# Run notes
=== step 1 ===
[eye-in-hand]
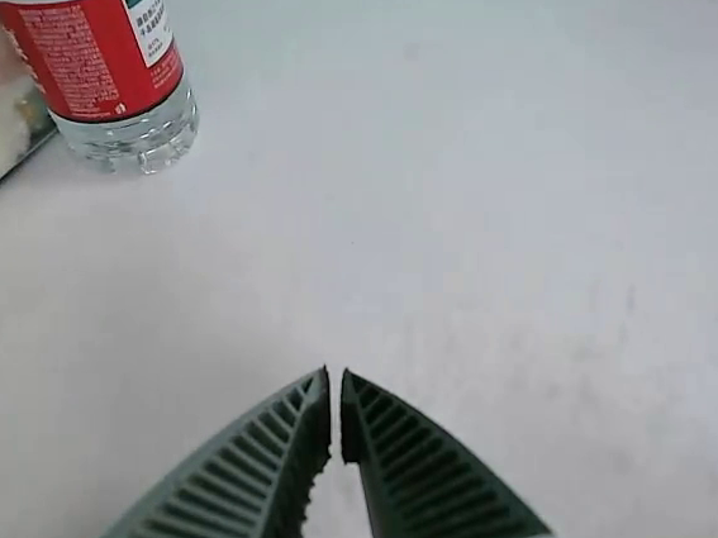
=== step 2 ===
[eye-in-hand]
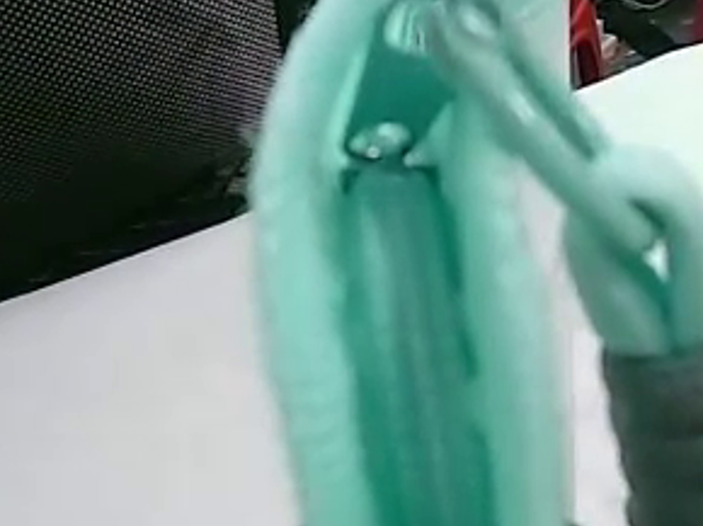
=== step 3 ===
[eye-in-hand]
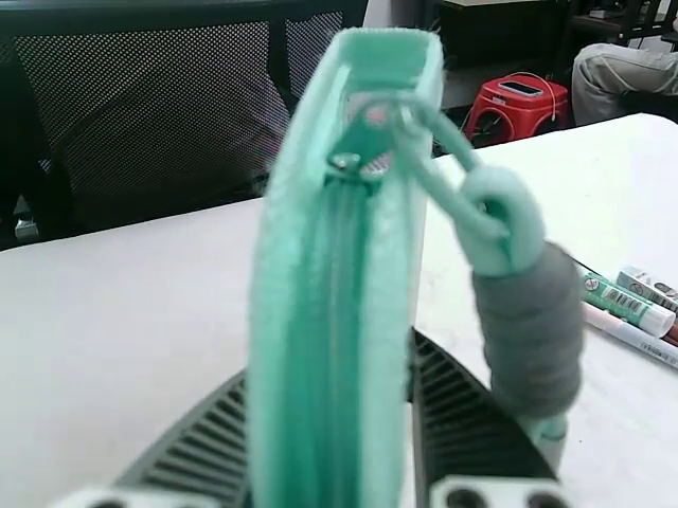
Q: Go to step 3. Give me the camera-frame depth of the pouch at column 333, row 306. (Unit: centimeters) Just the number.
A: 8.1
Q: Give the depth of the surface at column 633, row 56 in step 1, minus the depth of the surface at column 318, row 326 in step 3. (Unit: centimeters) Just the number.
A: 18.9
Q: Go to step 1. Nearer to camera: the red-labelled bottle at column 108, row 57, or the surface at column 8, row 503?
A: surface at column 8, row 503
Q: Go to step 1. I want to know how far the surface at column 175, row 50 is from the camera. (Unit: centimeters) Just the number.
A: 22.0
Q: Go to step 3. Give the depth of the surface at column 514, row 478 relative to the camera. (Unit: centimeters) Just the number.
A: 7.9
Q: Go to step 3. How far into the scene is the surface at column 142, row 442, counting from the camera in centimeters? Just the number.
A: 27.8
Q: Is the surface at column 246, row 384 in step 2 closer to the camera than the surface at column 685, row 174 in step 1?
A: No
